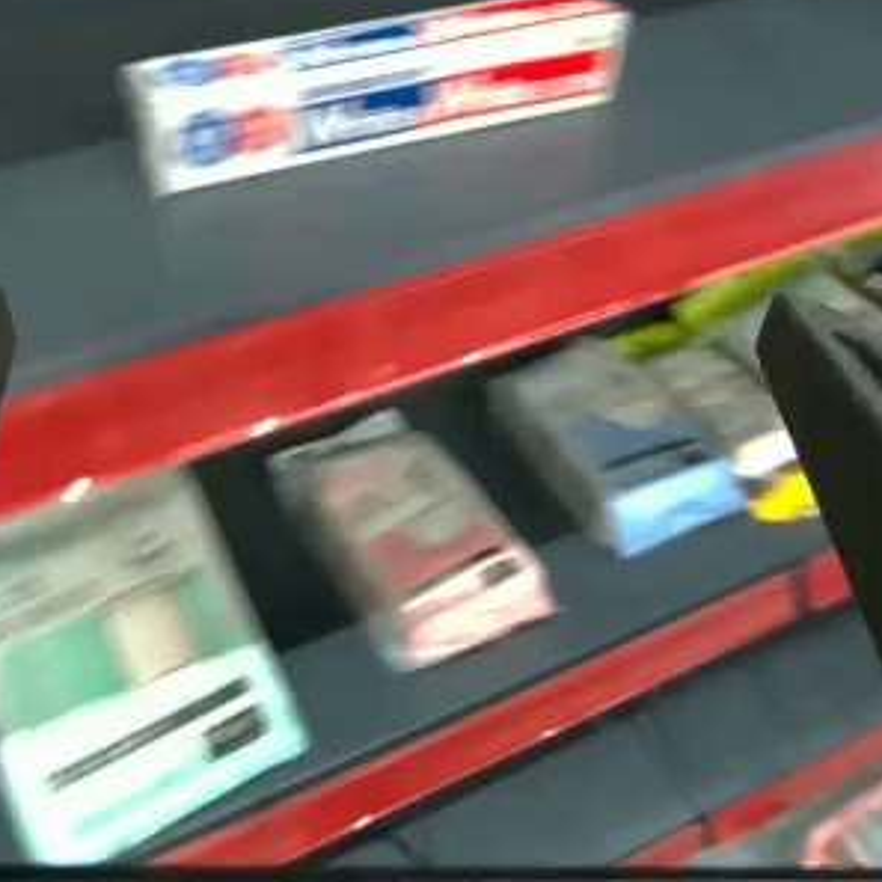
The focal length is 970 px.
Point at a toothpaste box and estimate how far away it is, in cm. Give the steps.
Location: (271, 105)
Opposite edges: (138, 130), (624, 33)
Apparent span = √((624 - 138)² + (130 - 33)²) = 496 px
Real span ≈ 20.7 cm
Depth = focal length × real span / apparent span = 970 × 20.7 / 496 = 40.5 cm
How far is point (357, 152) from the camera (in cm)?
39.6
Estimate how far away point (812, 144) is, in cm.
39.1
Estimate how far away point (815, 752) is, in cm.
100.1
